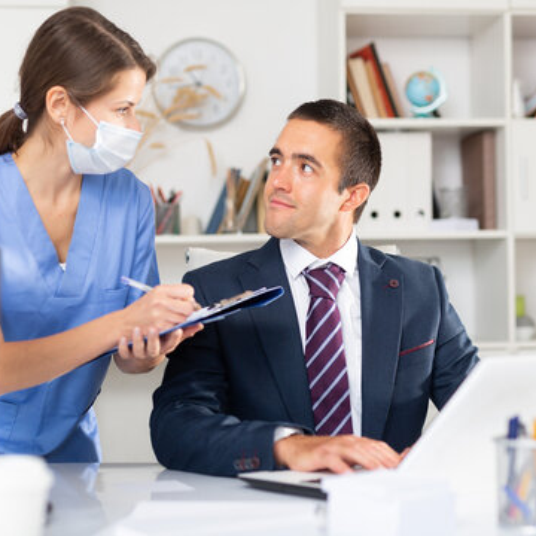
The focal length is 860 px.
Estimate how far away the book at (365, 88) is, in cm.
321.7
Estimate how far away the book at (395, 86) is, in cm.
325.6
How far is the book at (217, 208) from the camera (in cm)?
322.7
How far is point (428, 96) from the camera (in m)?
3.240
